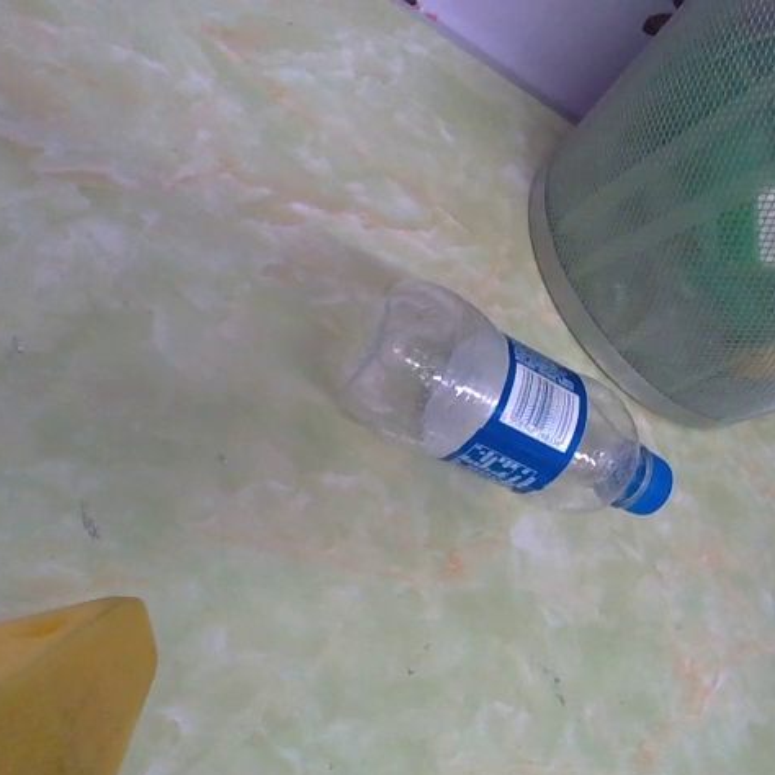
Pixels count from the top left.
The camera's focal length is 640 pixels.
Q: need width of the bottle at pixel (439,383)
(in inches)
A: 2.1
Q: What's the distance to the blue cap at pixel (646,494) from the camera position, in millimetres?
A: 289
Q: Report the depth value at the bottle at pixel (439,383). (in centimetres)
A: 22.7
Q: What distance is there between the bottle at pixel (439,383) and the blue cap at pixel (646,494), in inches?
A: 4.7
